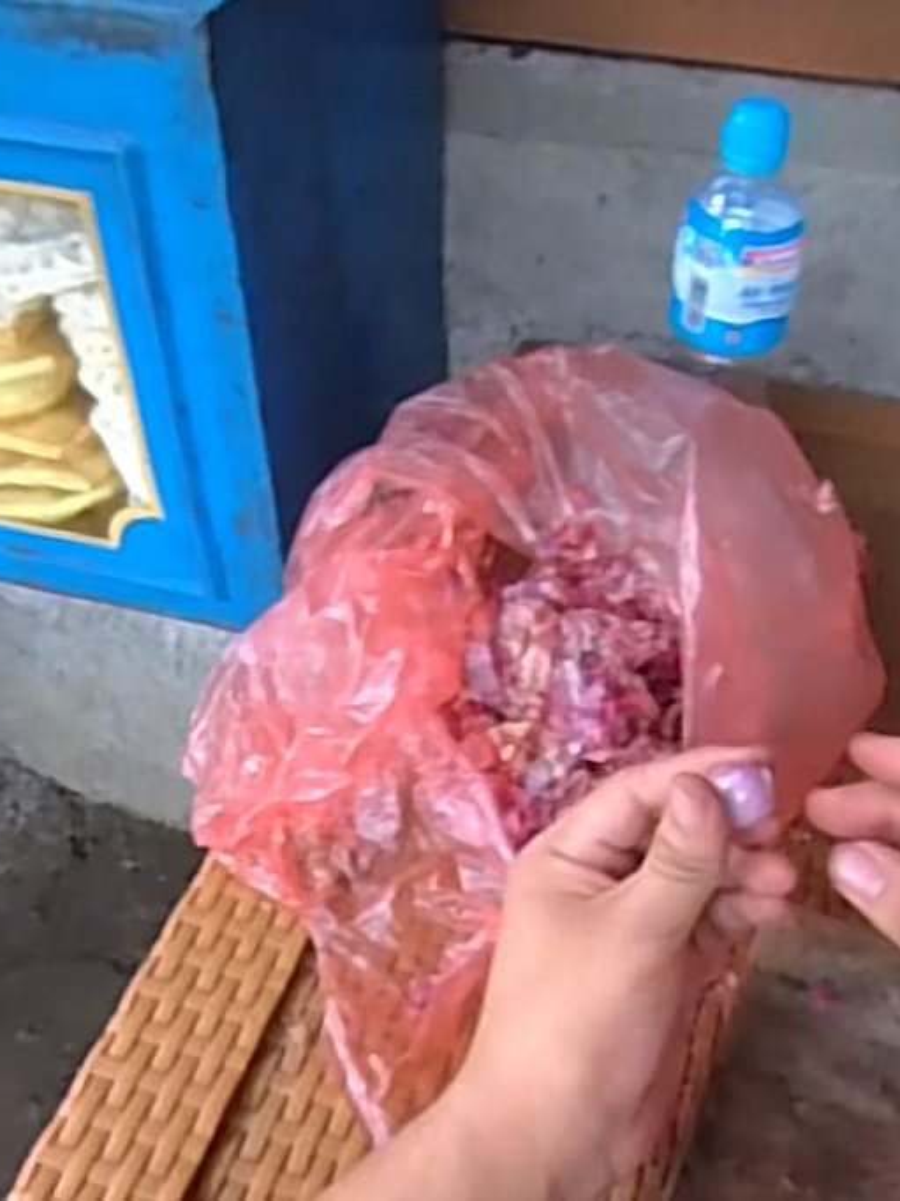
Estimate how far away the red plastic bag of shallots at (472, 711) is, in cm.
56.9
